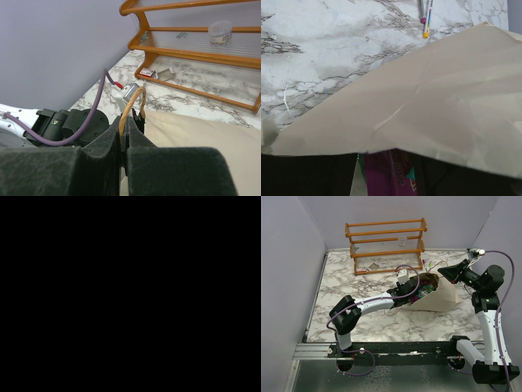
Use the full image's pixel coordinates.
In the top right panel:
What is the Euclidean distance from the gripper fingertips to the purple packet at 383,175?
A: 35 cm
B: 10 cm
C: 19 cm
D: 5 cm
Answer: D: 5 cm
